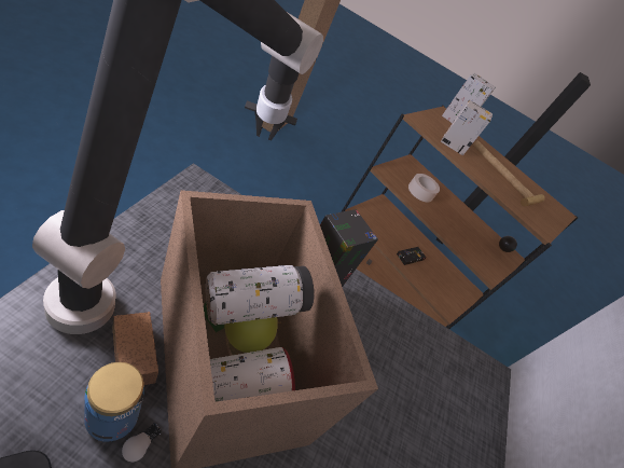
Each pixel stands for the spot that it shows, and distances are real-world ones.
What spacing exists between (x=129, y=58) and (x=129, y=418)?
16.08 inches

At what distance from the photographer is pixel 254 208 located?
0.624 meters

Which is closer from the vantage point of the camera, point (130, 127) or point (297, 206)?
point (130, 127)

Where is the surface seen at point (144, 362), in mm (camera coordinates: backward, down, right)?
(-584, 179, -233)

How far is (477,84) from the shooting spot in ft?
4.840

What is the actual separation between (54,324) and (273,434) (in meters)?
0.347

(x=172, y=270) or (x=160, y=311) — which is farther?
(x=160, y=311)

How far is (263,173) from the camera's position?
218.7 cm

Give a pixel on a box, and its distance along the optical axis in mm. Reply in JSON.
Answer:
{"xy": [136, 344], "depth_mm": 595}

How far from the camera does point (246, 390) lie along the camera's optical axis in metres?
0.506

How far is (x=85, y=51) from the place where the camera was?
7.515 feet

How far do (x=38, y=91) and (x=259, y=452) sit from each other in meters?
2.077

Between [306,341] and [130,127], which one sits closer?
[130,127]

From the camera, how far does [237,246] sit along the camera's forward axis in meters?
0.685

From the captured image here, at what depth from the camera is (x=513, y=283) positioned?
7.831ft

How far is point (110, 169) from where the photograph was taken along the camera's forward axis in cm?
45.5

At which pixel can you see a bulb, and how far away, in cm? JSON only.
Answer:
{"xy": [139, 443], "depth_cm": 53.1}

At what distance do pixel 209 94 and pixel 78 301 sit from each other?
2120 mm

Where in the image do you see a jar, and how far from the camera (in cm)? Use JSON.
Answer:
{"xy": [258, 293], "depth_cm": 51.2}

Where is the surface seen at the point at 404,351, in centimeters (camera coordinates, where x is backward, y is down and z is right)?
(-82.2, 22.8, 18.0)
